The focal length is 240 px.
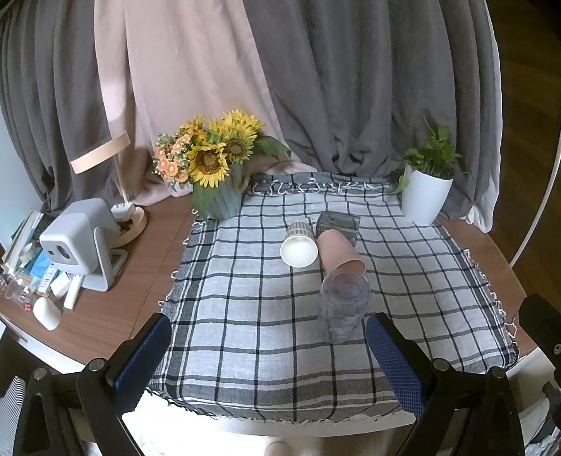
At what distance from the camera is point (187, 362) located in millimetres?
319

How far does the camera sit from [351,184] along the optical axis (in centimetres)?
71.6

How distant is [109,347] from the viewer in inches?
12.95

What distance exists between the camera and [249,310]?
0.404 meters

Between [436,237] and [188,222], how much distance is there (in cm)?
68.7

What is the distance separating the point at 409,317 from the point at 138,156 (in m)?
0.892

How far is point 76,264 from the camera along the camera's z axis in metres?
0.358

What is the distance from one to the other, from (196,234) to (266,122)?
1.199ft

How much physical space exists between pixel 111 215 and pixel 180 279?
23.2cm

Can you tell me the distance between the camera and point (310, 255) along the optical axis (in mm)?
465

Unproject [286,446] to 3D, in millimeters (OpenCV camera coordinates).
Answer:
(41, 882, 660)

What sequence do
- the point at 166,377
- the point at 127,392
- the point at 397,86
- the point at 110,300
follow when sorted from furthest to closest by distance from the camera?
the point at 397,86 → the point at 110,300 → the point at 166,377 → the point at 127,392

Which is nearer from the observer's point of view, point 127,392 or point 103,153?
point 127,392

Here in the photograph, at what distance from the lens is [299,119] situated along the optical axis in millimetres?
631

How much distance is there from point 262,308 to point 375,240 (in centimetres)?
31.6

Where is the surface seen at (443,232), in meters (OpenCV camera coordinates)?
(0.451, 0.002, 0.545)

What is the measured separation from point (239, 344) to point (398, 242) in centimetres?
42.9

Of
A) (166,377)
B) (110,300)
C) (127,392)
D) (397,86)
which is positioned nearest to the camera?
(127,392)

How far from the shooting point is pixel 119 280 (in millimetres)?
467

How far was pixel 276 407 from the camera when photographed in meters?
0.268

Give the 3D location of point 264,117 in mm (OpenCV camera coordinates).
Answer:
(-41, -313, 621)

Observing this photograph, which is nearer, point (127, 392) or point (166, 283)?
point (127, 392)
